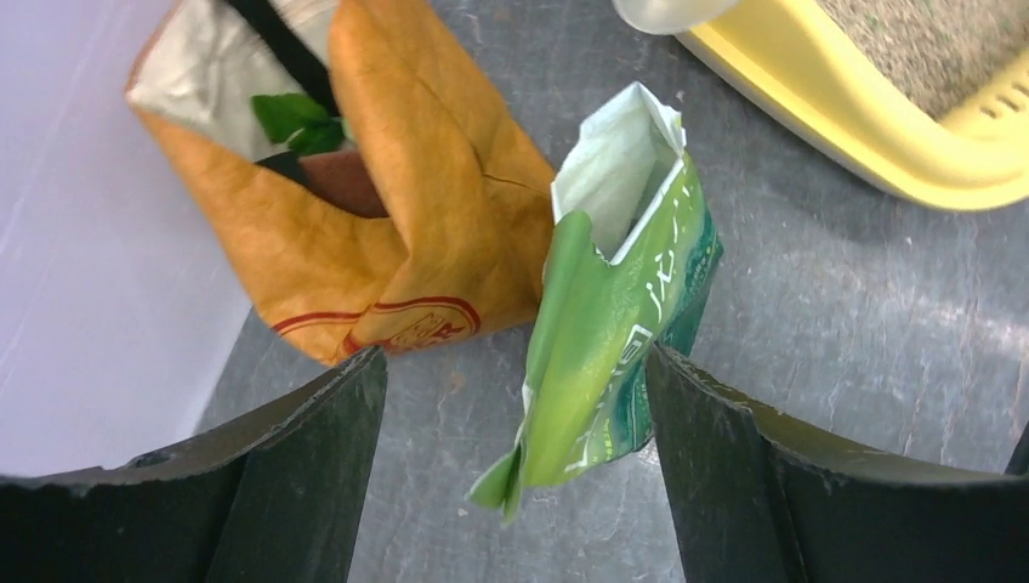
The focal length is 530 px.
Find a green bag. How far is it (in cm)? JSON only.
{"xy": [634, 255], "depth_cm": 26.6}
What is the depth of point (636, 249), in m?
0.266
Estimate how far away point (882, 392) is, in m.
0.427
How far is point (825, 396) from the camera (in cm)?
43.7
